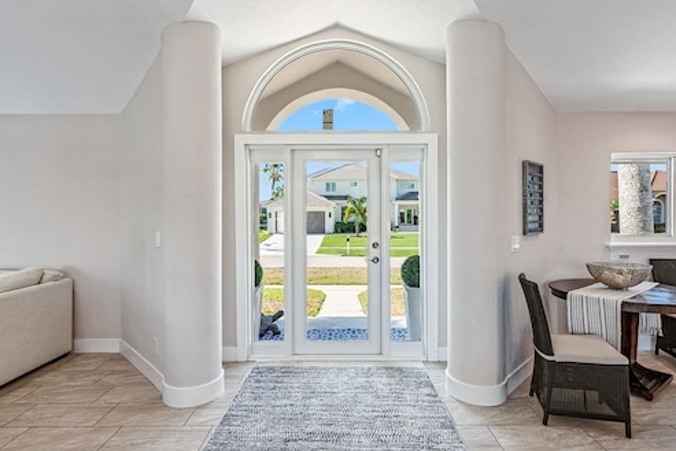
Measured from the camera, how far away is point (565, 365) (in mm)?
2812

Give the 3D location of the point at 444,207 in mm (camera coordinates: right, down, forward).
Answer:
(956, -163, 3922)

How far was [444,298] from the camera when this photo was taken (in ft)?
13.2

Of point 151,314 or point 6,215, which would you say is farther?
point 6,215

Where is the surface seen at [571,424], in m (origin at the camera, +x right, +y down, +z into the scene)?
(1.49, 1.26, 2.84)

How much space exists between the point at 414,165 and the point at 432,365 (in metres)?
1.82

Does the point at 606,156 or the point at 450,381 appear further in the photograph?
the point at 606,156

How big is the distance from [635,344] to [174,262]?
3.48 meters

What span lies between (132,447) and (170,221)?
1430 millimetres

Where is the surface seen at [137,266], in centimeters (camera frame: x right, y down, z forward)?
(-176, 36, 386)

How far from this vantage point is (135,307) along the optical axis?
3.93 metres

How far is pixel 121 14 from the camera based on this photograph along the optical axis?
291 cm

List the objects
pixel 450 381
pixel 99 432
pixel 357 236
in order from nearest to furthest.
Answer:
1. pixel 99 432
2. pixel 450 381
3. pixel 357 236

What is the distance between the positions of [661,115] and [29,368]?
6.12 m

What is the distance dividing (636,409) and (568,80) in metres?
2.58

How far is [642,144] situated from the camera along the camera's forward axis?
425cm

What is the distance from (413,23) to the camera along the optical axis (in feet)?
11.3

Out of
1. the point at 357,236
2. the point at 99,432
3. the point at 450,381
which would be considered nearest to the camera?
the point at 99,432

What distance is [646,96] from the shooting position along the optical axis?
394 centimetres

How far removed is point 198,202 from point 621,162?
13.2ft

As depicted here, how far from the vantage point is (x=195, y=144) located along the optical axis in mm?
3104

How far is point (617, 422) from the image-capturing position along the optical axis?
283cm

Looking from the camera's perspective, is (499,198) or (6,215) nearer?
(499,198)
